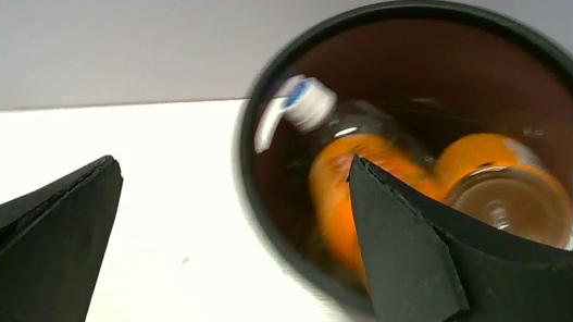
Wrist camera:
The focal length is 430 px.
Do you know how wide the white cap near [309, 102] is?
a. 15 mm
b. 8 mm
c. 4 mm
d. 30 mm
d

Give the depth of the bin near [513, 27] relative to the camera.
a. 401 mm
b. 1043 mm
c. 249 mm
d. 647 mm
c

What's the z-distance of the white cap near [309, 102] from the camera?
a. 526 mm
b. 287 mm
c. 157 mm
b

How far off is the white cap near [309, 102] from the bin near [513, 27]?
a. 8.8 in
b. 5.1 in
b

